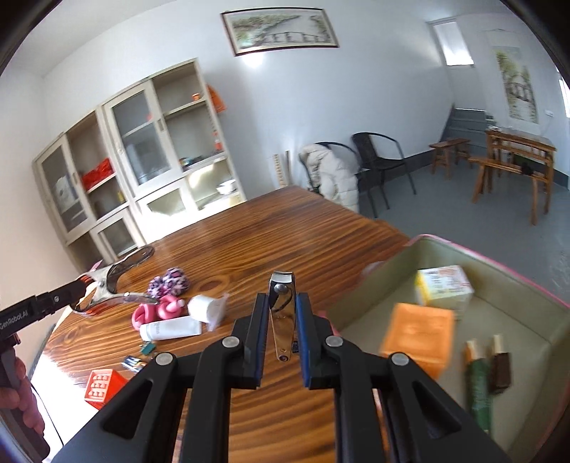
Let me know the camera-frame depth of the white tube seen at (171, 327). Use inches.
11.0 inches.
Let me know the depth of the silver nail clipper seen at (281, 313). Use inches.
4.8 inches.
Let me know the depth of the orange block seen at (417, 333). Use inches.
5.3 inches.
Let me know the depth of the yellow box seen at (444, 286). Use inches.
6.6 inches.
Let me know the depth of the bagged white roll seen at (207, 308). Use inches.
10.7 inches.
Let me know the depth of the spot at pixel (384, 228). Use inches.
14.9 inches.
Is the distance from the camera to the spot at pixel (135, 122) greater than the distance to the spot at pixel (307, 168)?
No.
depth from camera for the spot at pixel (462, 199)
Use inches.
65.3 inches.
